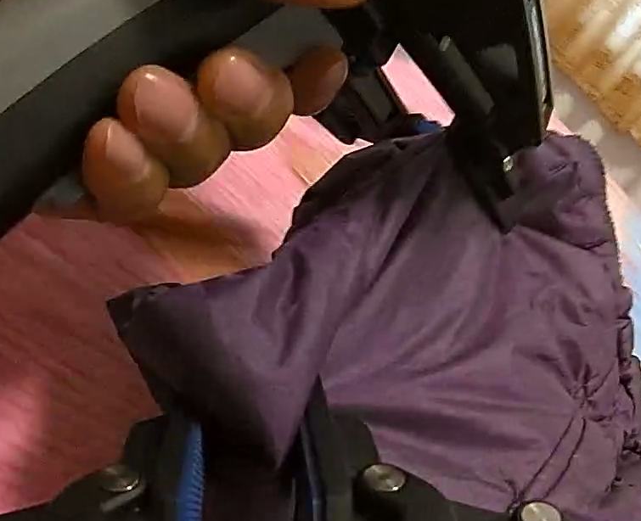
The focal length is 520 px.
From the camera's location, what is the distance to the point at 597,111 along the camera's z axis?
1873 millimetres

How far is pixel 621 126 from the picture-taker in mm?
1787

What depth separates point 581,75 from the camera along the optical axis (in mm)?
1821

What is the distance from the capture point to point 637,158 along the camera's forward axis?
1.830 metres

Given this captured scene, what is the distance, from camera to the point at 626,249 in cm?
75.7
